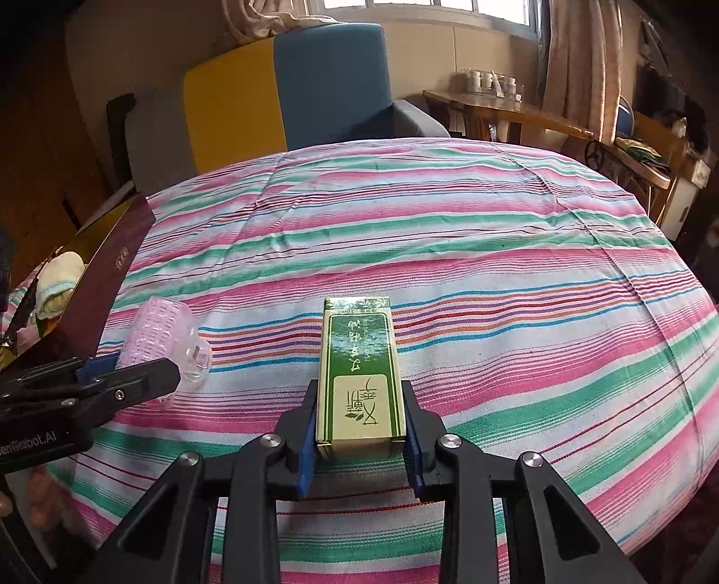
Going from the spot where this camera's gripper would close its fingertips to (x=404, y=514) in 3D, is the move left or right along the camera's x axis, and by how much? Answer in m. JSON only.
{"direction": "right", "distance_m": 0.018}

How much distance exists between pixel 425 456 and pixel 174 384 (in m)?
0.127

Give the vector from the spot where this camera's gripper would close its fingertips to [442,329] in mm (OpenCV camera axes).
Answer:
(46, -29, 20)

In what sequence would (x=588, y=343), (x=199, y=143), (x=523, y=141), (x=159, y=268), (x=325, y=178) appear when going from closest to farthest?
(x=588, y=343), (x=159, y=268), (x=325, y=178), (x=199, y=143), (x=523, y=141)

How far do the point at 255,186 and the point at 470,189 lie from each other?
0.268 meters

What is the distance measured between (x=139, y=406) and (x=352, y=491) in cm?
14.5

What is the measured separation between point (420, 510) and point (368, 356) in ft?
0.227

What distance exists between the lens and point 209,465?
0.220ft

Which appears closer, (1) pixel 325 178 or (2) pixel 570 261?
(2) pixel 570 261

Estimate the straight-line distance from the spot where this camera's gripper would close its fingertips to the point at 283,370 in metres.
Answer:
0.044

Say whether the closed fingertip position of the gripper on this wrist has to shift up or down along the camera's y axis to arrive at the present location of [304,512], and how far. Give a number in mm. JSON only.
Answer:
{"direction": "down", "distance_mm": 47}

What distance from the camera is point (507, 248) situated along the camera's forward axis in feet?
0.633

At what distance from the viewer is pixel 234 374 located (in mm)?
144

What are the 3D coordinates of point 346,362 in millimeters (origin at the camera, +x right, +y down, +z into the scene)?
(-5, 18, 107)

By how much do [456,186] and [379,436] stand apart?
275mm

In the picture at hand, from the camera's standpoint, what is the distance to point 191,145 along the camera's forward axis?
0.766 metres

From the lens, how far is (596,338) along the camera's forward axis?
0.130m

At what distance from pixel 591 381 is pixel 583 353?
2.0cm

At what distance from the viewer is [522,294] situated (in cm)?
16.1

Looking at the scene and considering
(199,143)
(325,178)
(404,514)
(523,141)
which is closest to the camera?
(404,514)

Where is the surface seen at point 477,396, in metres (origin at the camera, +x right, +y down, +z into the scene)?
(0.058, 0.039, 0.122)

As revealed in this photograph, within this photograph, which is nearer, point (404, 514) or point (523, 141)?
point (404, 514)

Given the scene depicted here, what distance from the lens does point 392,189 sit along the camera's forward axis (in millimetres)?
269

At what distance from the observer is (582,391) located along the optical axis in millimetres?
111

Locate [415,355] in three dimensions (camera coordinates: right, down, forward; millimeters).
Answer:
(30, 21, 142)

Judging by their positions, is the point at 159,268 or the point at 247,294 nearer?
the point at 247,294

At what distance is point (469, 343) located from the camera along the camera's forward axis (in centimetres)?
14.2
